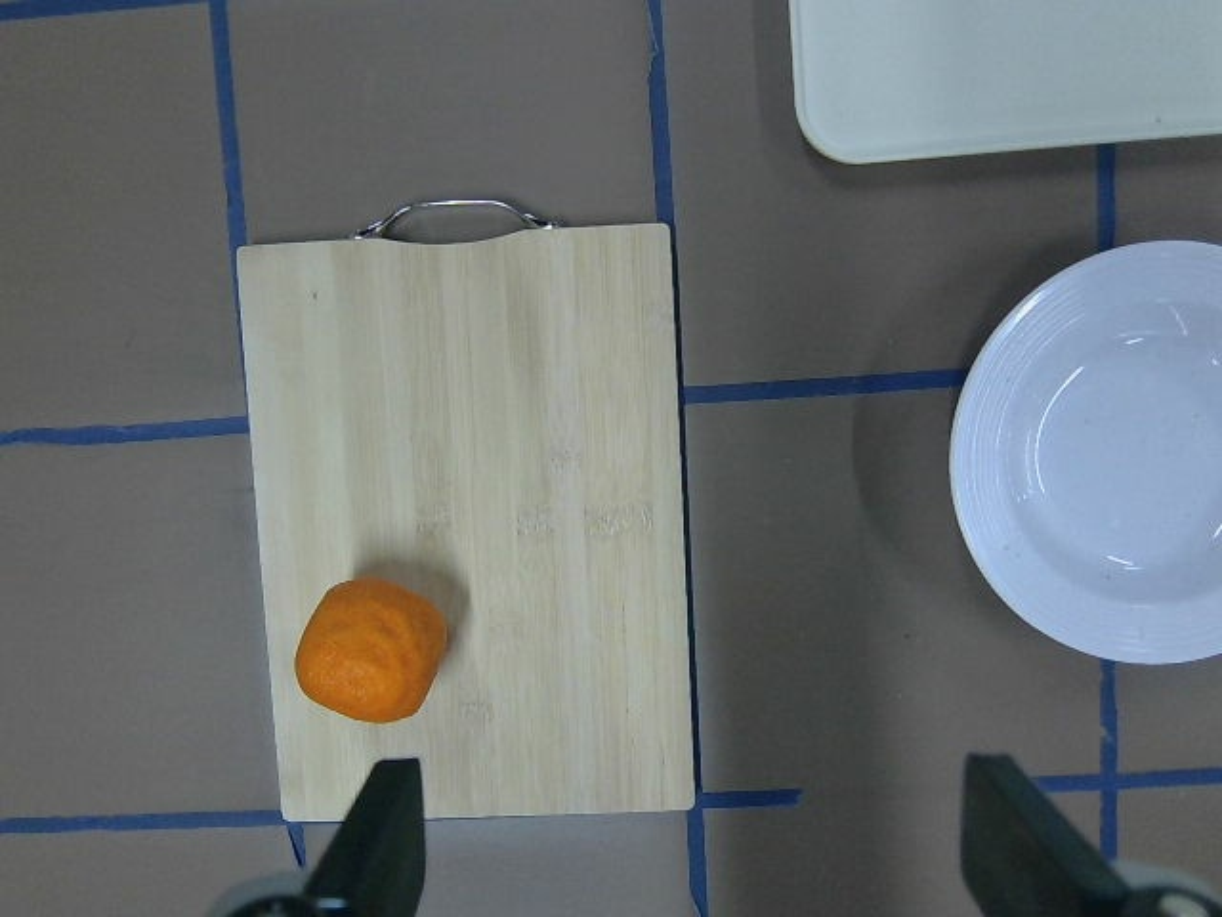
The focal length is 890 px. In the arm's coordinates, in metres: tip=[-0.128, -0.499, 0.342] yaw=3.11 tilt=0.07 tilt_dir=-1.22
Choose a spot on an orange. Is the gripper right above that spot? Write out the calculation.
Orange: at (371, 648)
Going straight down, the gripper lands at: (660, 536)
Error right in the picture ~ -0.144 m
Error up in the picture ~ -0.044 m
Picture right, in the arm's axes = (cos(yaw), sin(yaw)) = (cos(3.11), sin(3.11)) = (-1.000, 0.032)
Picture up, in the arm's axes = (-sin(yaw), cos(yaw)) = (-0.032, -1.000)
Move = error right * picture right + error up * picture up = -0.144 * (-1.000, 0.032) + (-0.044) * (-0.032, -1.000) = (0.145, 0.039) m
Target = tip + move = (-0.128, -0.499) + (0.145, 0.039) = (0.017, -0.460) m
Distance to move = sqrt(0.145**2 + 0.039**2) = 0.150 m
Lined up (within 0.02 m)? 0.150 >= 0.02, so no
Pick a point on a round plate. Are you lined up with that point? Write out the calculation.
Round plate: at (1089, 415)
Going straight down, the gripper lands at: (660, 536)
Error right in the picture ~ 0.240 m
Error up in the picture ~ 0.063 m
Picture right, in the arm's axes = (cos(yaw), sin(yaw)) = (cos(3.11), sin(3.11)) = (-1.000, 0.032)
Picture up, in the arm's axes = (-sin(yaw), cos(yaw)) = (-0.032, -1.000)
Move = error right * picture right + error up * picture up = 0.240 * (-1.000, 0.032) + 0.063 * (-0.032, -1.000) = (-0.242, -0.055) m
Target = tip + move = (-0.128, -0.499) + (-0.242, -0.055) = (-0.370, -0.554) m
Distance to move = sqrt((-0.242)**2 + (-0.055)**2) = 0.248 m
Lined up (within 0.02 m)? 0.248 >= 0.02, so no
